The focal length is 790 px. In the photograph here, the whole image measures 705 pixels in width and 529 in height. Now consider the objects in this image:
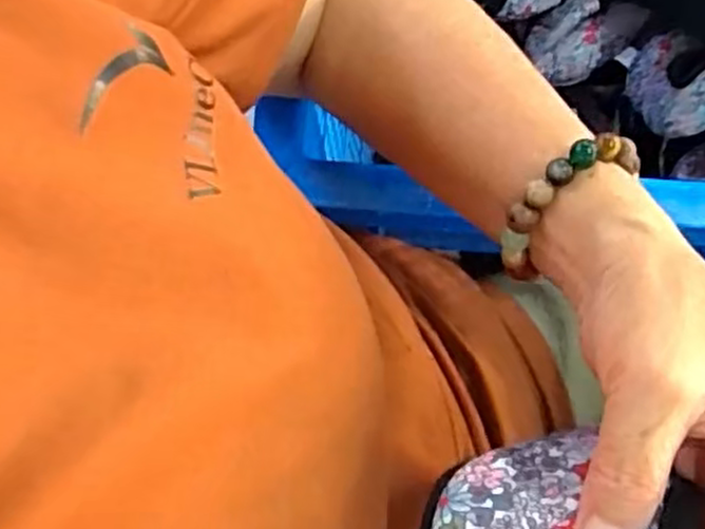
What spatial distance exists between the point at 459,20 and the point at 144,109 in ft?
0.47

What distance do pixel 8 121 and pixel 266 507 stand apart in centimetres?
11.5

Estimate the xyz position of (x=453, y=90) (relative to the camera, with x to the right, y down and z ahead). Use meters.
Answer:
(0.039, -0.064, 0.290)

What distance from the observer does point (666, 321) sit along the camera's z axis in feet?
0.69

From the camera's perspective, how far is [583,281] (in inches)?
10.15

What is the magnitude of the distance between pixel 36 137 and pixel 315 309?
0.278ft

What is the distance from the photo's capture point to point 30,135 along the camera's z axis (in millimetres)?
189

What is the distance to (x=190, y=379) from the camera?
0.20 metres

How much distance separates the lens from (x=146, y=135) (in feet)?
0.69

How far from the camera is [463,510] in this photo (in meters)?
0.23

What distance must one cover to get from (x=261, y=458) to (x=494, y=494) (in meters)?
0.07

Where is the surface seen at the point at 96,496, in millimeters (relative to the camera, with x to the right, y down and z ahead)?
(-57, 53, 187)

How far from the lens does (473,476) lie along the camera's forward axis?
0.800ft

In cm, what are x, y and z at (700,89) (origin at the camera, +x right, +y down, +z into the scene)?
(29.4, -14.7, 64.1)

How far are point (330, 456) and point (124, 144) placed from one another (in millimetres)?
102

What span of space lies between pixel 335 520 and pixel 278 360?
5.2 cm

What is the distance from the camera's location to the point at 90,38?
19.7 cm

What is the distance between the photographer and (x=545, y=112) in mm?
276
